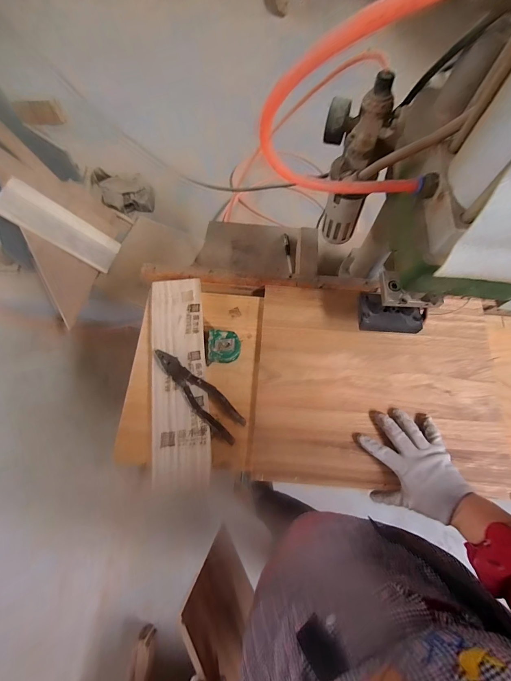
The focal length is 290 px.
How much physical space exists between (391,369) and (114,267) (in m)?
1.054

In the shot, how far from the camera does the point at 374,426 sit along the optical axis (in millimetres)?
471

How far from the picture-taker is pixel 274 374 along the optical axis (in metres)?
0.508

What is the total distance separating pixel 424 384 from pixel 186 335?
0.428 m

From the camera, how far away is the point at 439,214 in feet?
0.913

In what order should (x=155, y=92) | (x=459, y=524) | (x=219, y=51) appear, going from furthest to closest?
(x=219, y=51) > (x=155, y=92) > (x=459, y=524)

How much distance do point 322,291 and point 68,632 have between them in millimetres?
1392

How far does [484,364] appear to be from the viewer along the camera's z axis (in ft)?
1.715

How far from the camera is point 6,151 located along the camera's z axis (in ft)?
3.500

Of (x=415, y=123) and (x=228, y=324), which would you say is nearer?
(x=415, y=123)

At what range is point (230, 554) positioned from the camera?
0.751m

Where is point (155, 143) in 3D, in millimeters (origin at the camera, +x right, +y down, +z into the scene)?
(-469, -917, 1458)

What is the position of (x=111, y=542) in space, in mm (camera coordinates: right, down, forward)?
(-561, 793, 1094)

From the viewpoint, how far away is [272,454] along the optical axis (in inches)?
17.88

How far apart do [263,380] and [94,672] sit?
4.042 feet

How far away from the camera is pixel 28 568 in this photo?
3.112 feet

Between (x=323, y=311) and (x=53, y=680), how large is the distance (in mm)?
1429

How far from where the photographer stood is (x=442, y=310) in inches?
21.96

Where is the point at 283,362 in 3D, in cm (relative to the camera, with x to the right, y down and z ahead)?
(4.9, 4.2, 51.6)

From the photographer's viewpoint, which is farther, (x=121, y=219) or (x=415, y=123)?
(x=121, y=219)

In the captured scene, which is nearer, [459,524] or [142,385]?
[459,524]

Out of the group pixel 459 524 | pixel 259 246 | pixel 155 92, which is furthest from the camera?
pixel 155 92

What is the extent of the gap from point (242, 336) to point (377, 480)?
0.325 meters
